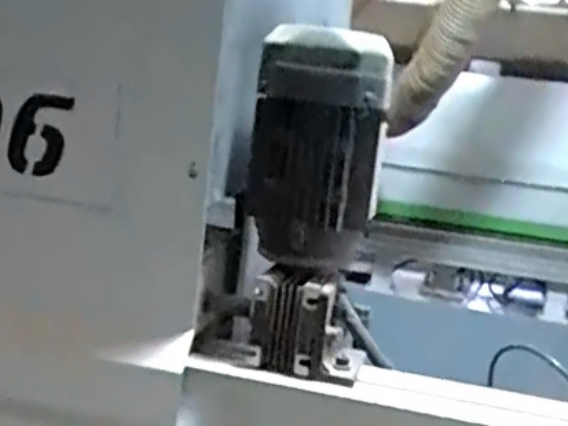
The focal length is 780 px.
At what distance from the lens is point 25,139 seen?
62.1cm

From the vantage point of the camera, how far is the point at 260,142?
0.69 metres

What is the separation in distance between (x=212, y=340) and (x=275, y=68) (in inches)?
10.85

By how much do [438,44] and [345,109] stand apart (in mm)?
1370

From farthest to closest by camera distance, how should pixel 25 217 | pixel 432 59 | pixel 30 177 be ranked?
1. pixel 432 59
2. pixel 25 217
3. pixel 30 177

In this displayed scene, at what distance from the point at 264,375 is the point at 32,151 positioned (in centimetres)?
27.1

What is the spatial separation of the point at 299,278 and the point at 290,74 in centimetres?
17.9

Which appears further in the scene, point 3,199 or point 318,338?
point 3,199

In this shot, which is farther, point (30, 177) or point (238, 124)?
point (30, 177)

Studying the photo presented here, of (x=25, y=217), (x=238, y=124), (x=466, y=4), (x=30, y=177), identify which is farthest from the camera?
(x=466, y=4)

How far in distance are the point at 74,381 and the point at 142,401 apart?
2.50 inches

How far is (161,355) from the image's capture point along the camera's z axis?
2.207 feet

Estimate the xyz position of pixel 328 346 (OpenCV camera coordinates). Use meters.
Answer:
(0.038, 0.115, 0.668)

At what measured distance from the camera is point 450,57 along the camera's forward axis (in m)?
1.93

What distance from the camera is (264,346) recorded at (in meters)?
0.68

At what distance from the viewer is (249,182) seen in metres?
0.71

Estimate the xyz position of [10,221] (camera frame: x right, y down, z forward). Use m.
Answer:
(-0.296, 0.010, 0.853)

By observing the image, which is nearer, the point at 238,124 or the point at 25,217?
the point at 238,124

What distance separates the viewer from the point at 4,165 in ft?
2.26

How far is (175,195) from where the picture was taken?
3.025ft

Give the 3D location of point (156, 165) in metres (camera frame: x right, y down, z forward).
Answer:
(-0.134, -0.050, 0.822)

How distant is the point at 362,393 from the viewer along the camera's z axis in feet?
2.18

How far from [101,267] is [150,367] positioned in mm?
387
